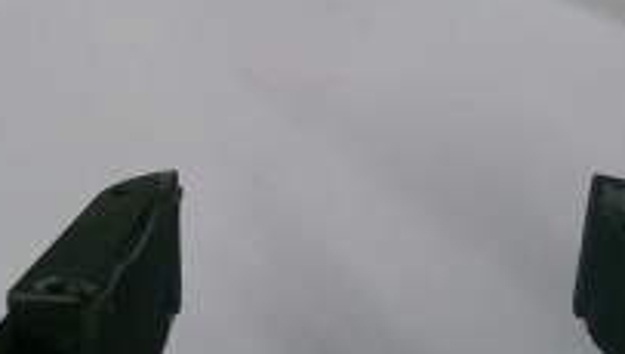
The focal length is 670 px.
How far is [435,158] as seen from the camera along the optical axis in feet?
0.571

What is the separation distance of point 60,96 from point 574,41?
15.7 centimetres

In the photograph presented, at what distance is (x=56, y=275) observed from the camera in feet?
0.230

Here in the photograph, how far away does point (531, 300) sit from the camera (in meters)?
0.147

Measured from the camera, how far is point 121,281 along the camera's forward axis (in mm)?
73

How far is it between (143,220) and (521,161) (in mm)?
113

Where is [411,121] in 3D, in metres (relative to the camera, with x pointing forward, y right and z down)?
(0.183, 0.027, -0.015)

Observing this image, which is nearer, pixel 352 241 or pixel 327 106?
pixel 352 241

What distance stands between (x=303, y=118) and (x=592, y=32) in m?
0.086

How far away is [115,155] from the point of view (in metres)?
0.194

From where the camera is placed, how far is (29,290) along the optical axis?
6.7 centimetres

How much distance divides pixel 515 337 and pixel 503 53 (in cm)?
8.5

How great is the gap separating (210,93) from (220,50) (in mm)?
19

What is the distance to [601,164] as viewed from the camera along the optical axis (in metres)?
0.164

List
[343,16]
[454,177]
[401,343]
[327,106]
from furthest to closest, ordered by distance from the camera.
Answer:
[343,16]
[327,106]
[454,177]
[401,343]

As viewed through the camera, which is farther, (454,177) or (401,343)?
(454,177)

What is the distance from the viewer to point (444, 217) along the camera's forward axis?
163mm

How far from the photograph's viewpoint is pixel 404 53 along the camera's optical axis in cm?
19.7

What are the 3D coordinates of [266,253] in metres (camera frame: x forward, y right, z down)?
(0.166, -0.011, 0.019)

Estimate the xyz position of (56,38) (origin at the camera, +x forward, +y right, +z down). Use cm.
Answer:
(23.0, -8.8, -4.8)

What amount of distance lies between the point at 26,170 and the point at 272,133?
0.074m

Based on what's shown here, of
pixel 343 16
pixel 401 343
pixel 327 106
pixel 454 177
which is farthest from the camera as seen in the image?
pixel 343 16

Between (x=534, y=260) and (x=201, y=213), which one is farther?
(x=201, y=213)
